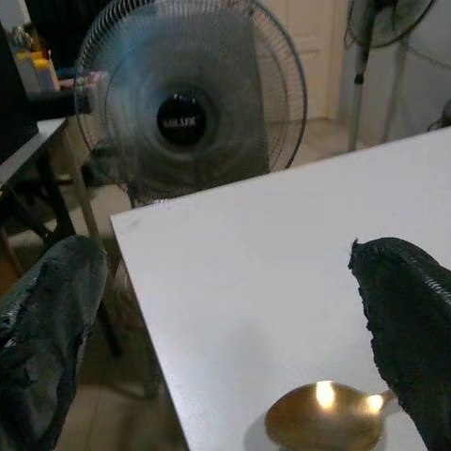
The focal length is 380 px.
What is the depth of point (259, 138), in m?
0.77
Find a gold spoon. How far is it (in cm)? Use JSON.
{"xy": [326, 413], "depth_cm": 19.3}
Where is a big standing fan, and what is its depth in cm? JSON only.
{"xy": [189, 100], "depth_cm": 70.1}
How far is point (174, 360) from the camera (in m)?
0.25
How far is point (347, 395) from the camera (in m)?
0.20
